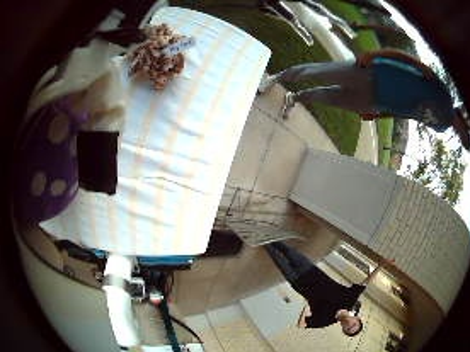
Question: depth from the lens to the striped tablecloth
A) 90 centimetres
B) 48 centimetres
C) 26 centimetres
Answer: C) 26 centimetres

